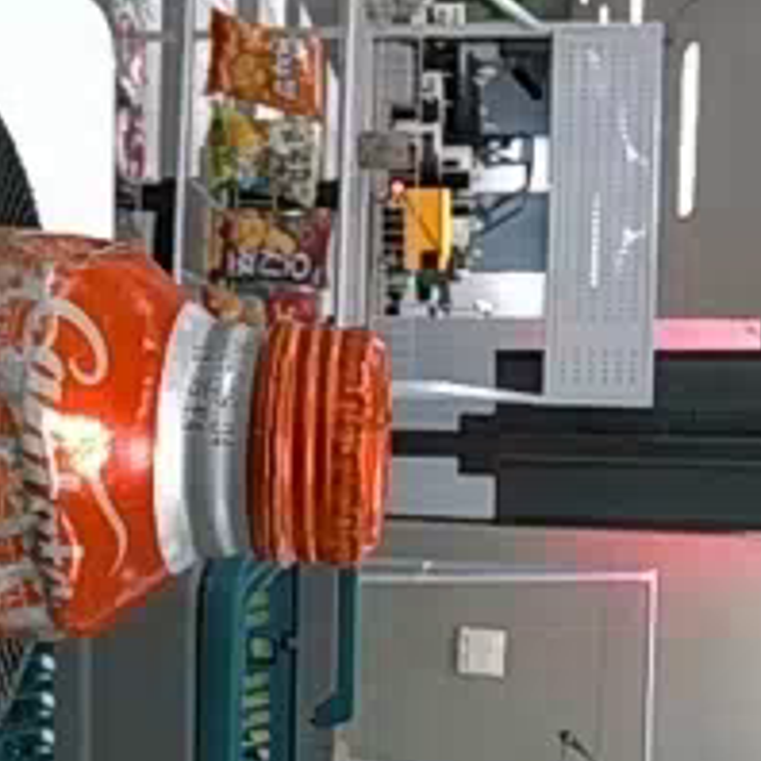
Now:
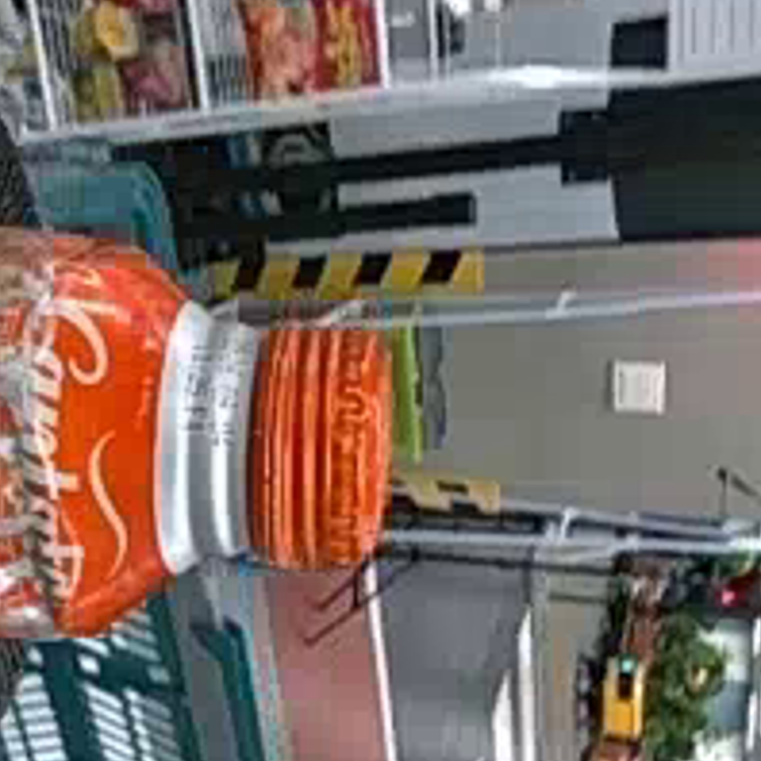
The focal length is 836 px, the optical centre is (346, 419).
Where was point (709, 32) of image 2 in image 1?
[572, 373]
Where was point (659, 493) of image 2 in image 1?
[501, 755]
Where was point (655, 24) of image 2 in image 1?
[528, 359]
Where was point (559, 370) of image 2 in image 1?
[413, 633]
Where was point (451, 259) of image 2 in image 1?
hidden
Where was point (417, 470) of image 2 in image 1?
hidden
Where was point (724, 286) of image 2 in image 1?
[556, 566]
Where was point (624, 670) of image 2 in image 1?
out of view
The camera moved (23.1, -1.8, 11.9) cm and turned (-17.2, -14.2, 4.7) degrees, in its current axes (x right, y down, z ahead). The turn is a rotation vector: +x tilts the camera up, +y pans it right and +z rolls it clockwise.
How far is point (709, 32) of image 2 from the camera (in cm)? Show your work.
Match in image 1: (572, 373)
Lens distortion: small
With the camera's turn undone = (572, 373) rotated by (17.2, 14.2, -4.7) degrees = (827, 55)
Disparity in x = 827 - 709 = 118 px
Pixels from centre = 827 - 346 = 481 px
Depth = (focal length × move right - pixels from centre × move ahead) / disparity = (836 × 23.1 - 481 × 11.9) / 118 = (19311.6 - 5723.9) / 118 = 13587.7 / 118 = 115.2 cm
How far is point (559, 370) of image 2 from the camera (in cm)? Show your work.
Match in image 1: (413, 633)
Lens distortion: small
With the camera's turn undone = (413, 633) rotated by (17.2, 14.2, -4.7) degrees = (634, 366)
Disparity in x = 634 - 559 = 75 px
Pixels from centre = 634 - 346 = 288 px
Depth = (focal length × move right - pixels from centre × move ahead) / disparity = (836 × 23.1 - 288 × 11.9) / 75 = (19311.6 - 3427.2) / 75 = 15884.4 / 75 = 211.8 cm
